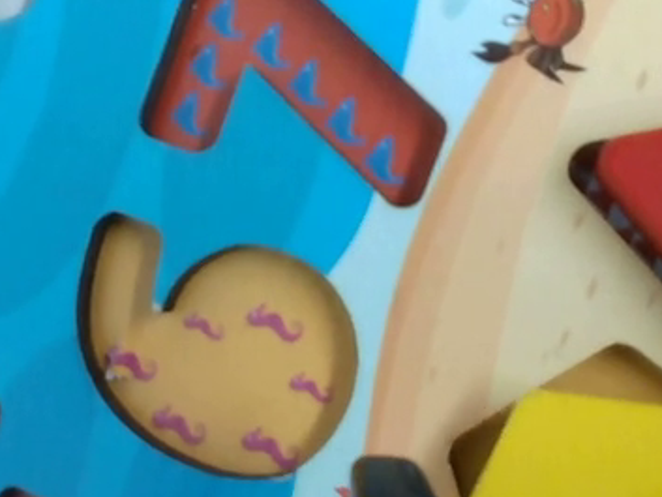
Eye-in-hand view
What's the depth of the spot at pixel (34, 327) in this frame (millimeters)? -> 131 millimeters
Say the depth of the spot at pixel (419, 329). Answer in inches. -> 4.8 inches
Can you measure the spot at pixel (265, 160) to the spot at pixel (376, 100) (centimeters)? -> 1.4 centimeters
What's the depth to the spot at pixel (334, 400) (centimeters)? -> 12.7 centimeters
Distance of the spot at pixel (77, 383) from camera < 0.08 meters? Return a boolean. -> false
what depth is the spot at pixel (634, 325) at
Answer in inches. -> 4.7 inches
